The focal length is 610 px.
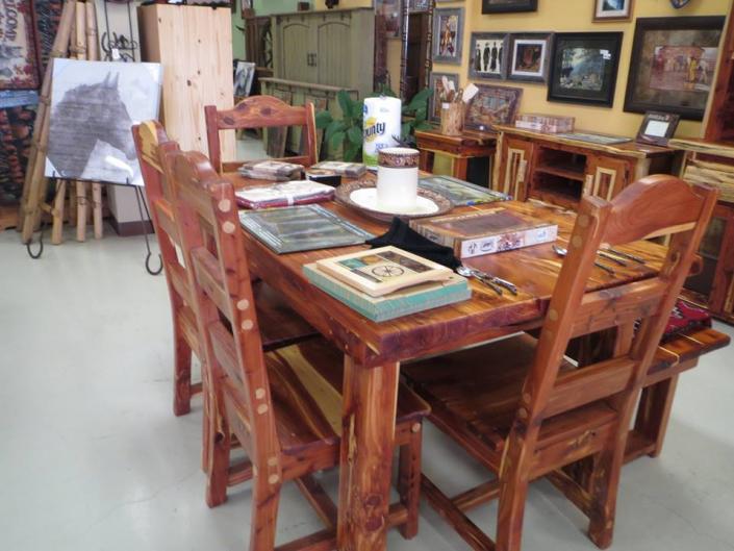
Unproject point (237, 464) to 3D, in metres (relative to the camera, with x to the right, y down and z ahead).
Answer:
(-0.40, 0.59, 1.91)

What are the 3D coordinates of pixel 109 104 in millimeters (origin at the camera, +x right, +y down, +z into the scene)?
(-1454, -966, 3457)

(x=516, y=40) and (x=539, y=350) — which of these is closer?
(x=539, y=350)

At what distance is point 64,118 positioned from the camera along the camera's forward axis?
3492 millimetres

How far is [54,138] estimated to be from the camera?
3479 mm

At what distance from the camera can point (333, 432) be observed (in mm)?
1351

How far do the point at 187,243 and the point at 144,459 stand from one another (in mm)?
962

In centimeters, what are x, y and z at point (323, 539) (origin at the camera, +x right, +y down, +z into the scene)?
(-11, 67, 156)

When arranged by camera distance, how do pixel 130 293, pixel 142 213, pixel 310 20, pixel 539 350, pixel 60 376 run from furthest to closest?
1. pixel 310 20
2. pixel 142 213
3. pixel 130 293
4. pixel 60 376
5. pixel 539 350

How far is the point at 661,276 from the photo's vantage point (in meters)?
1.28

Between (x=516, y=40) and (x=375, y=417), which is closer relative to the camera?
(x=375, y=417)

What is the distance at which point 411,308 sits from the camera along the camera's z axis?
1.12m

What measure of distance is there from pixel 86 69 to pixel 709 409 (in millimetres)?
3530

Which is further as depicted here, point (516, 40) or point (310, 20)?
point (310, 20)

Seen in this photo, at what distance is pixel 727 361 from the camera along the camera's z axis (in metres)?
2.61

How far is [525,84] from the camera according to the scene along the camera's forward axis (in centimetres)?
416

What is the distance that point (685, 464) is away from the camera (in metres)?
1.98

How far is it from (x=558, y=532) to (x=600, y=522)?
0.43 ft

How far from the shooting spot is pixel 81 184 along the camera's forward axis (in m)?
3.79

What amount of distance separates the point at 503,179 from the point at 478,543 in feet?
9.23

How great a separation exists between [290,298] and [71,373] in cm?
147

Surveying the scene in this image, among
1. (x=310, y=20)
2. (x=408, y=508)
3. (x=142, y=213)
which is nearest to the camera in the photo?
(x=408, y=508)

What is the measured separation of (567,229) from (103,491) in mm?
1533
